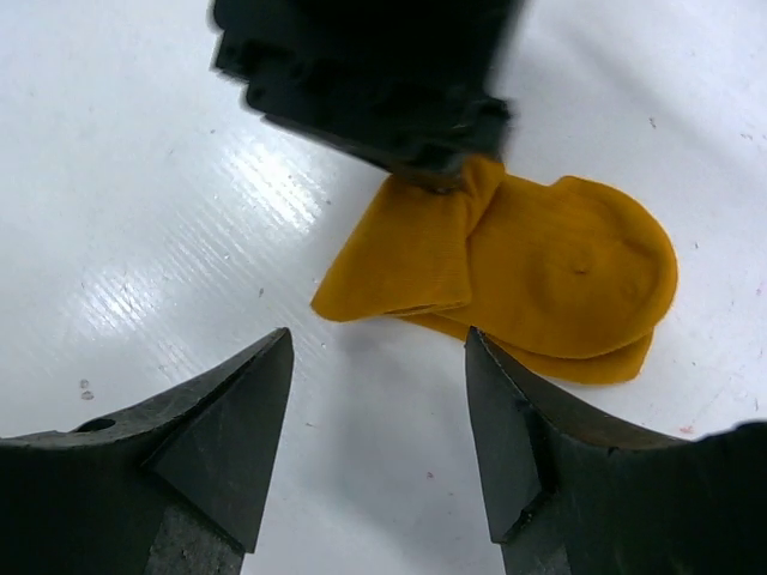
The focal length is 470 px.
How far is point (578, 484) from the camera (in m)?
0.056
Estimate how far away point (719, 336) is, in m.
0.212
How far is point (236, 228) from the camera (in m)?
0.206
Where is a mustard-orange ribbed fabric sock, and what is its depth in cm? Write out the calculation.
Location: (560, 268)
Edge pixels: (358, 224), (669, 304)
Size in pixels = √((669 - 358)² + (304 - 224)²) = 321 px
True size ≈ 13.0 cm
Distance = focal length × true size / size in pixels = 470 × 13.0 / 321 = 19.0 cm
